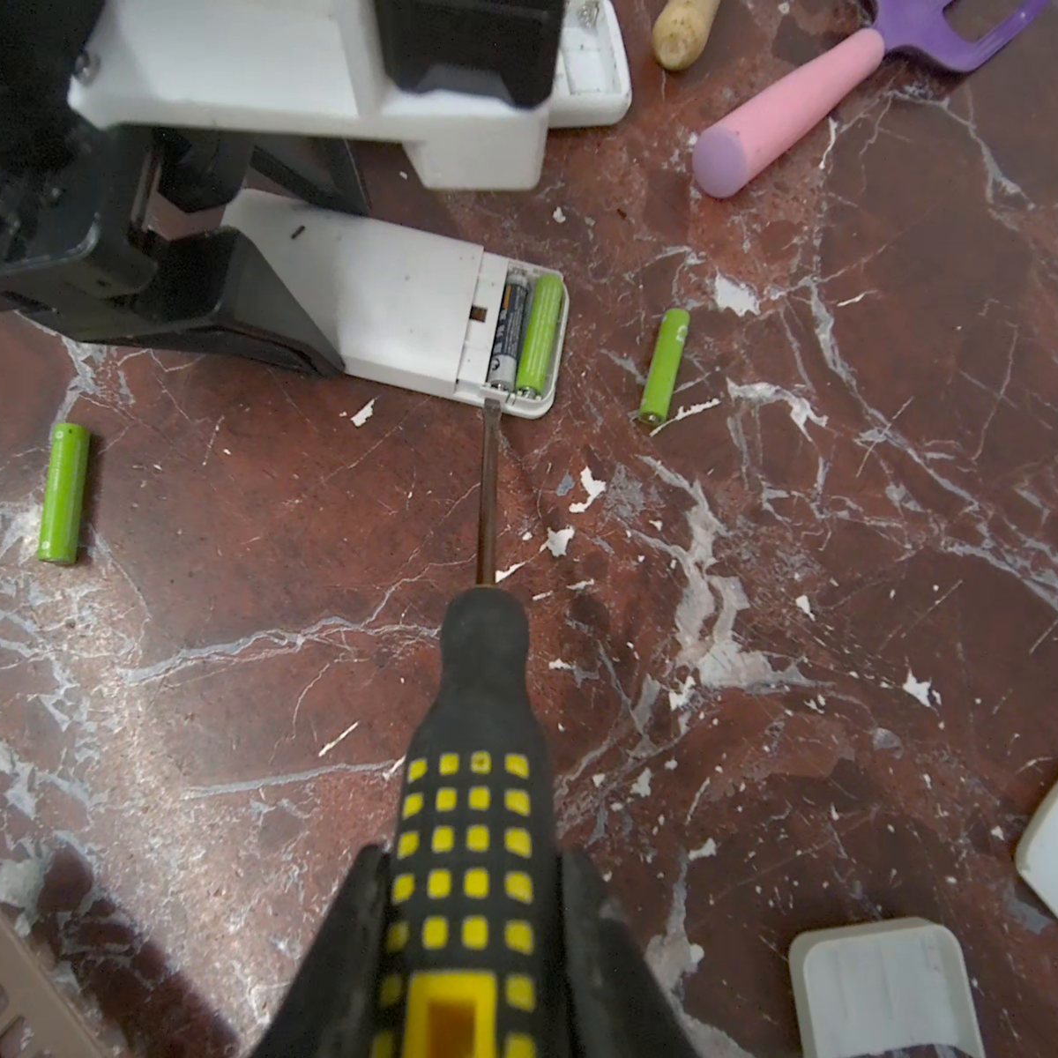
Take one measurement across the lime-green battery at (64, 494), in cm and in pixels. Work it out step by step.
Physical size: about 4.3 cm
Endpoints: (56, 562), (73, 424)
Size in pixels = sqrt((73 - 56)^2 + (562 - 424)^2) = 139 px
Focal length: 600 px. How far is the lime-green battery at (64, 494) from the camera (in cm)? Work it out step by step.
Depth = focal length * physical size / size in pixels = 600 * 4.3 / 139 = 18.6 cm
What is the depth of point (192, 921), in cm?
18.1
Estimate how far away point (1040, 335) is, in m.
0.258
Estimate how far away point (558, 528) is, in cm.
21.8
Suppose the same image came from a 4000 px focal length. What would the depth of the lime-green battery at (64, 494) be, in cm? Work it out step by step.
Depth = focal length * physical size / size in pixels = 4000 * 4.3 / 139 = 123.7 cm
